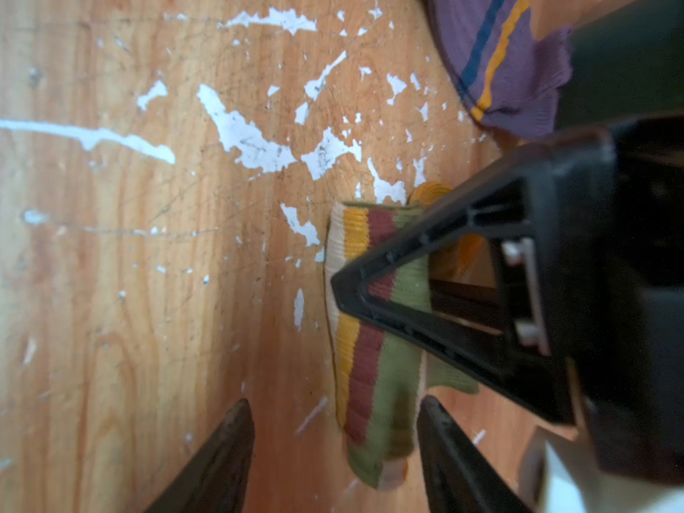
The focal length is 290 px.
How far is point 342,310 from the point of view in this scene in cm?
11.9

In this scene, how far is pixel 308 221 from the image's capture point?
121mm

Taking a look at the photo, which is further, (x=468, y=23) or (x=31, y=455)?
(x=468, y=23)

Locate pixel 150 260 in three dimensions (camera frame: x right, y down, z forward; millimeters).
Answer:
(-60, 1, 89)

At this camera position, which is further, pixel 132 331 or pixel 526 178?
pixel 132 331

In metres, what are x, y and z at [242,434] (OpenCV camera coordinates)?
(-0.029, 0.048, 0.083)

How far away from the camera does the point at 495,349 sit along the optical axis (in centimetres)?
8.8

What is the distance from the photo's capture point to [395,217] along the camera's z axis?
10.1 cm

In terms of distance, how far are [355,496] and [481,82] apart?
0.227 metres

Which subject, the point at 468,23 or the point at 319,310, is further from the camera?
the point at 468,23

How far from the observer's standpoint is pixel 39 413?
7.8 centimetres

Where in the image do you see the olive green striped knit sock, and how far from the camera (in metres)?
[380, 368], 0.114 metres

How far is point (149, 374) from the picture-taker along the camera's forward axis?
0.302 ft

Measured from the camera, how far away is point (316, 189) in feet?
0.400

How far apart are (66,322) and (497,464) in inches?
12.02

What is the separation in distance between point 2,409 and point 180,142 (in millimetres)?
82

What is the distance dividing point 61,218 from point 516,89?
23.2 cm

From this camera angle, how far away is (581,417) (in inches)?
2.67

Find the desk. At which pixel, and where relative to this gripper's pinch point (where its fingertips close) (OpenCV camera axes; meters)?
(113, 310), offset (-0.066, -0.032, -0.011)
